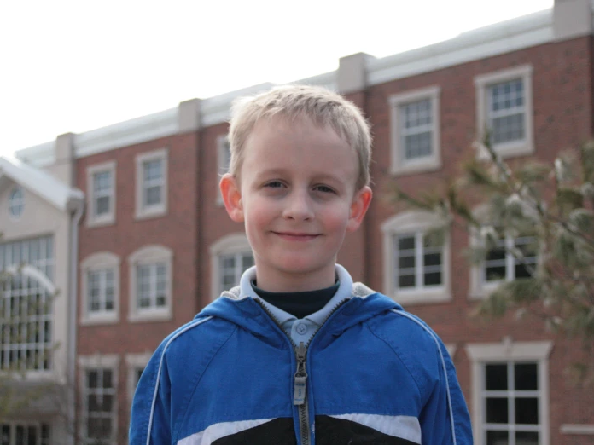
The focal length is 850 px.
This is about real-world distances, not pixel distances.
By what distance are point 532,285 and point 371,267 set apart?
411 inches

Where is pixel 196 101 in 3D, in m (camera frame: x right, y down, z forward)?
(-3.03, -3.65, 25.80)

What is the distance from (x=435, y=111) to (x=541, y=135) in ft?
9.07

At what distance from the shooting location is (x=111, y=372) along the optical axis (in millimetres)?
27618

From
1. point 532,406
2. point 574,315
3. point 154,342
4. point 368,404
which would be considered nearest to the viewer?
point 368,404

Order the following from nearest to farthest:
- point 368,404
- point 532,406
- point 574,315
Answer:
point 368,404 → point 574,315 → point 532,406

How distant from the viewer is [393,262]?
20512mm

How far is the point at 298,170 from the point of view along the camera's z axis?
7.38 feet

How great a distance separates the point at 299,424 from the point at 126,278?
2570 cm

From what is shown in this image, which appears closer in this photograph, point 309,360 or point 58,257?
point 309,360

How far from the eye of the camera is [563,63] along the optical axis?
17.9m

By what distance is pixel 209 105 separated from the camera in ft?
83.8

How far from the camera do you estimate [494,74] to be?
1898 cm

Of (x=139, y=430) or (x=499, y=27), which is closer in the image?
(x=139, y=430)

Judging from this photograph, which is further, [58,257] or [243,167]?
[58,257]

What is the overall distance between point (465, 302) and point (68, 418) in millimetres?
15221

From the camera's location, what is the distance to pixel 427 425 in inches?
89.6

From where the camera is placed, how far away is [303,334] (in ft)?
7.50

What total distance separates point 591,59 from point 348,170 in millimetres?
16720

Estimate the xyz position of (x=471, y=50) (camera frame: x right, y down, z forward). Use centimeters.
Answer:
(398, -392, 1943)

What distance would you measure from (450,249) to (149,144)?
11517mm

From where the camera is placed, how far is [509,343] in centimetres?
1834

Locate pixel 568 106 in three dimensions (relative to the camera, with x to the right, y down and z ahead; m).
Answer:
(5.68, -2.41, 17.80)
